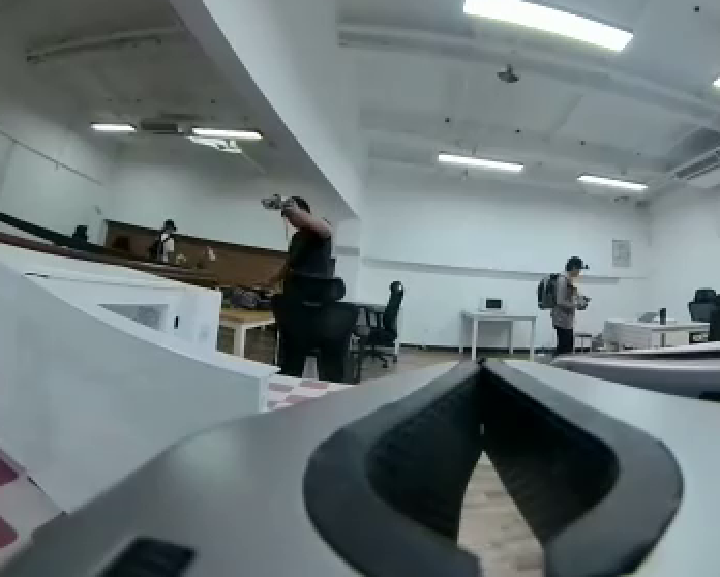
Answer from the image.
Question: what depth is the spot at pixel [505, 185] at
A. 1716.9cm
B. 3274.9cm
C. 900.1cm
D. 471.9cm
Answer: D.

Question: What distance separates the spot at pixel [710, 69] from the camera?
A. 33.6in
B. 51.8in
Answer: B.

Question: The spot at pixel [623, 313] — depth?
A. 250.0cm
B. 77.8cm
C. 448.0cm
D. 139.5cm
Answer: C.

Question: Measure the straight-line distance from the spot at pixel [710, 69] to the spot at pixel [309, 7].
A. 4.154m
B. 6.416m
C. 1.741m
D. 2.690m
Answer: A.

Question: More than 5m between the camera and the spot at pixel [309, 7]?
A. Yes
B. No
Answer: B.

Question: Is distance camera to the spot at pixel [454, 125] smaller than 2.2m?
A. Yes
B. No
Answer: B.

